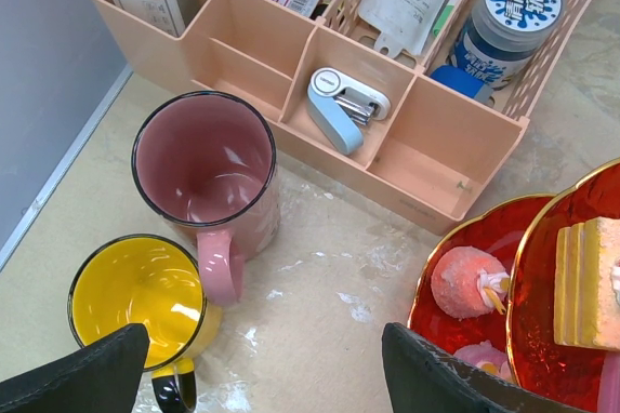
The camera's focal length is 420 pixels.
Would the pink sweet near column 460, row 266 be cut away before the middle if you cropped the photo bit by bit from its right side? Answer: yes
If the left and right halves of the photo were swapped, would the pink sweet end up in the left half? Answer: yes
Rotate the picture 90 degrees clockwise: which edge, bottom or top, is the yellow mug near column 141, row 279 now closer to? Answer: top
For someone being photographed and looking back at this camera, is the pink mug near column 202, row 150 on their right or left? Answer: right
